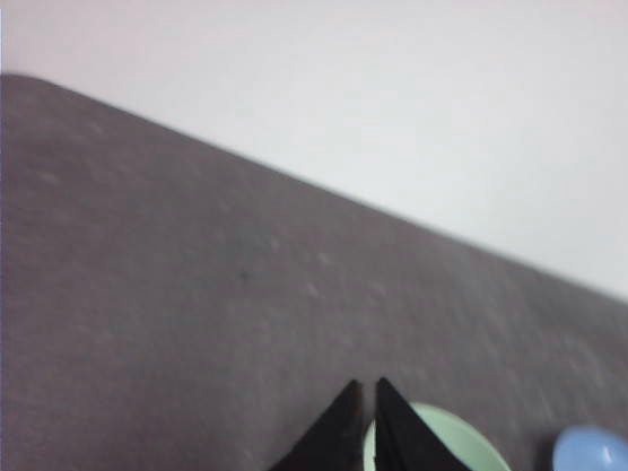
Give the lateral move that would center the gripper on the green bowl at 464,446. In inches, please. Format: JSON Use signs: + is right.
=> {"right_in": 3.1}
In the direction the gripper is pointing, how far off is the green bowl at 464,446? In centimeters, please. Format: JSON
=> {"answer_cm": 24.3}
